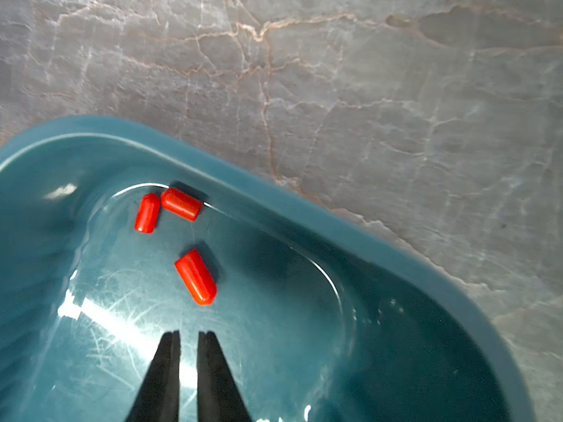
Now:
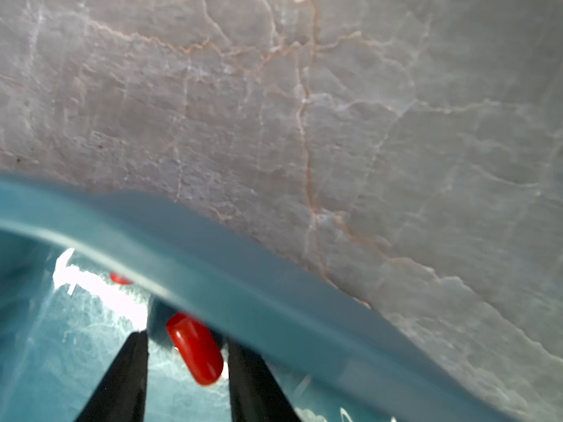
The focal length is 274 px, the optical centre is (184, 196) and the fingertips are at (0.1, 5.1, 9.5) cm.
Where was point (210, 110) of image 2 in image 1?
[203, 111]
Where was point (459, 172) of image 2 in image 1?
[371, 146]
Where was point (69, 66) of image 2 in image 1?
[108, 86]
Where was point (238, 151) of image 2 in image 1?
[223, 139]
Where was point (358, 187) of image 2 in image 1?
[305, 159]
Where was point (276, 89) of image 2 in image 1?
[247, 96]
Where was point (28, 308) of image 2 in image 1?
[73, 257]
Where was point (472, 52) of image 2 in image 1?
[371, 69]
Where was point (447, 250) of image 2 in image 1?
[370, 202]
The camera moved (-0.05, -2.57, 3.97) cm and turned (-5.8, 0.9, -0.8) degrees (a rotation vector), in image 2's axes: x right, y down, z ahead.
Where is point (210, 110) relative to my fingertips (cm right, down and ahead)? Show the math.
In image 1: (203, 111)
Lens distortion: small, but non-square pixels can throw off triangulation
Depth by eye ≈ 9.2 cm
Right of the camera ≈ 0.9 cm
Down from the camera ≈ -2.7 cm
Offset = (right, down, depth) − fingertips = (0.9, -2.7, 9.2) − (0.1, 5.1, 9.5) = (0.8, -7.8, -0.3) cm
Is that point where the fingertips would close? no
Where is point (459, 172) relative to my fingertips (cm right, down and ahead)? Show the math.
In image 1: (371, 146)
Lens distortion: small
Corrected for the turn = (371, 146) rotated by (5.8, -0.9, 0.8) degrees = (370, 120)
Parallax in x = 370 − 459 = -89 px
Pixels from centre = 370 − 184 = 186 px
Depth = (focal length × move right − pixels from centre × move ahead) ÷ parallax = (274 × (-0.05) − 186 × 3.97) ÷ (-89) = (-13.7 − 738.42) ÷ (-89) = -752.12 ÷ (-89) = 8.5 cm
Right of the camera = (x − centre x) × depth ÷ focal length = (459 − 184) × 8.5 ÷ 274 = 8.5 cm
Down from the camera = (y − centre y) × depth ÷ focal length = (172 − 196) × 8.5 ÷ 274 = -0.7 cm
Offset = (right, down, depth) − fingertips = (8.5, -0.7, 8.5) − (0.1, 5.1, 9.5) = (8.4, -5.8, -1.0) cm
Is that point where the fingertips would close? no
